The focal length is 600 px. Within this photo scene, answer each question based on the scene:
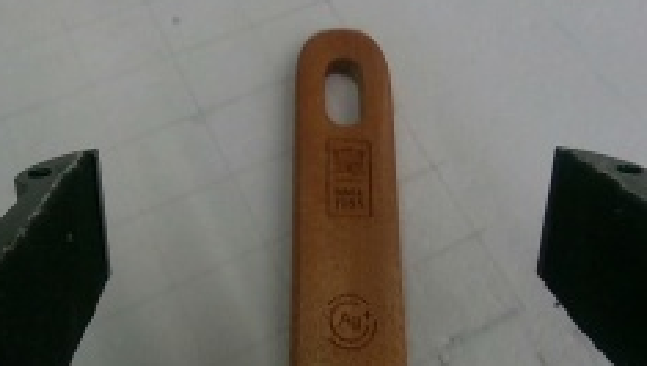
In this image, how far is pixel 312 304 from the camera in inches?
5.11

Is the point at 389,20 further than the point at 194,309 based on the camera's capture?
Yes

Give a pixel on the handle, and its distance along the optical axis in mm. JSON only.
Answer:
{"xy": [345, 257], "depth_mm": 135}

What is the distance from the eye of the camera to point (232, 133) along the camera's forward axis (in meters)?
0.153

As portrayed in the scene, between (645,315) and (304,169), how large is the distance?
0.078m

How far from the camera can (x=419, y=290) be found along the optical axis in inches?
5.69

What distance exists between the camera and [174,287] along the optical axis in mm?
136

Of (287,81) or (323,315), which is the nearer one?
(323,315)

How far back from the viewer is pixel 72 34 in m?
0.157

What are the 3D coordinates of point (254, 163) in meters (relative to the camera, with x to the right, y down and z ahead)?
(-0.018, -0.005, 0.150)

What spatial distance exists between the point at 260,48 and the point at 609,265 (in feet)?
0.348

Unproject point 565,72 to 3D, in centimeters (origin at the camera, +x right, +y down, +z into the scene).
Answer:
(6.7, -3.1, 17.4)

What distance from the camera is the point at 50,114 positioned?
0.147 m

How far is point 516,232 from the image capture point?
0.154 meters

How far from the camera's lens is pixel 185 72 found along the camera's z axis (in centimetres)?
15.7

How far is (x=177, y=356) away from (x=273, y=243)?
3.4cm

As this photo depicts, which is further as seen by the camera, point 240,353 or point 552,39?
point 552,39

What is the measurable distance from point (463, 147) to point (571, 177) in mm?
63
